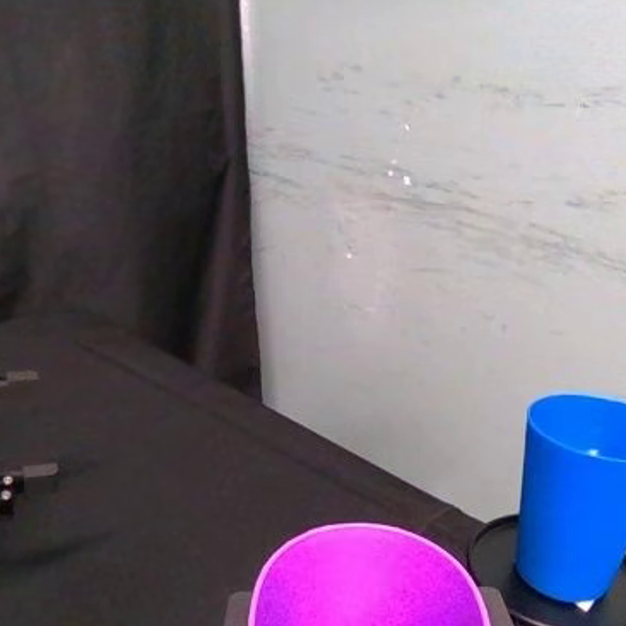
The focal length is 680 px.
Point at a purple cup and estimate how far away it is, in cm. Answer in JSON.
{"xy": [368, 618], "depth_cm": 16.9}
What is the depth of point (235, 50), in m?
0.915
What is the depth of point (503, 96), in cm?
68.2
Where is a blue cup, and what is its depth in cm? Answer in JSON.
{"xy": [592, 527], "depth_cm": 28.1}
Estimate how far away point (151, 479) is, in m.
0.543
